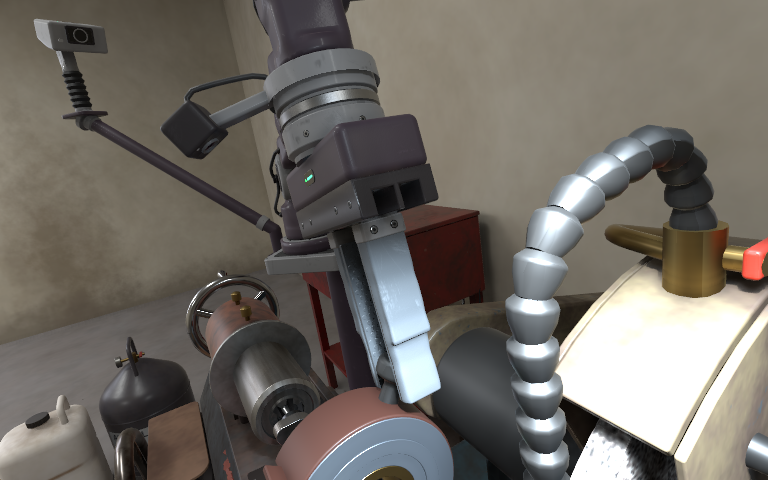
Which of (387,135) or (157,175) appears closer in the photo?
(387,135)

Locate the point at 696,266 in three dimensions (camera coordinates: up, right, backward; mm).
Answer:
(-11, 125, -161)

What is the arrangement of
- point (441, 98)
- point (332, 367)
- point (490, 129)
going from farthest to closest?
point (332, 367), point (441, 98), point (490, 129)

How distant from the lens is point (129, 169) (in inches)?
141.98

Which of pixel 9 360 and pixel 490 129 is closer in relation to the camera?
pixel 490 129

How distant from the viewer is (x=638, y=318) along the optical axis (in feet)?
0.55

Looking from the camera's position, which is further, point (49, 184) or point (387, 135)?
point (49, 184)

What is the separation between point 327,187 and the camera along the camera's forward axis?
21.8 cm

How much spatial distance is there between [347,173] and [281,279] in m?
3.83

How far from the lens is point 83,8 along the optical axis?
129.73 inches

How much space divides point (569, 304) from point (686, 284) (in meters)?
0.35

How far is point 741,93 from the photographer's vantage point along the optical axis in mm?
738

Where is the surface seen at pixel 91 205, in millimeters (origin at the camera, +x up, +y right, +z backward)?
(301, -2551, -3508)

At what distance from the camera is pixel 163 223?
379.8 cm

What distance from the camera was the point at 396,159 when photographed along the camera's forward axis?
201 millimetres

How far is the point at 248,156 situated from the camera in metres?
4.09

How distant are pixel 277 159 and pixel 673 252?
0.64 m

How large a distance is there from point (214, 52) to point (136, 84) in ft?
2.46

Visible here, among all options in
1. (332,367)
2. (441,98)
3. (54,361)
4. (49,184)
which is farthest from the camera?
(49,184)

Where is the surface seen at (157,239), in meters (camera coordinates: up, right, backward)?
(0.005, -2.136, -3.793)

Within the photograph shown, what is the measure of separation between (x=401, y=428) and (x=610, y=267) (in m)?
1.00

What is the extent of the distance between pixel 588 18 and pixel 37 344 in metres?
4.20

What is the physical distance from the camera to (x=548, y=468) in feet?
0.43
